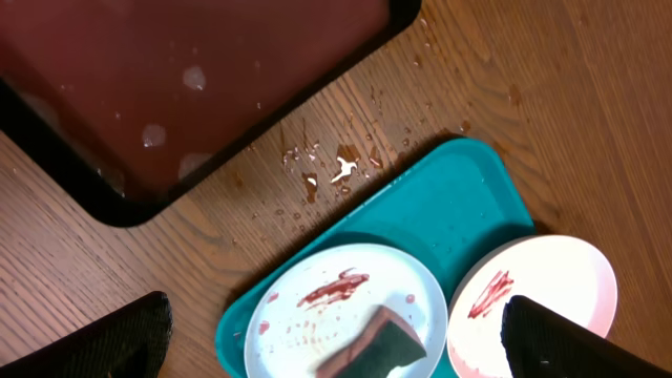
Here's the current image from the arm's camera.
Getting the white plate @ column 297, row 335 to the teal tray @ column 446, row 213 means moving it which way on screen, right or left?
right

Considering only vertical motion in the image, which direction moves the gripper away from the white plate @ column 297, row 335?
up

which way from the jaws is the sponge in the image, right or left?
right

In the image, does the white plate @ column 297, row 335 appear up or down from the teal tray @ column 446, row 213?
down

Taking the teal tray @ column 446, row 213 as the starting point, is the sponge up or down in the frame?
down

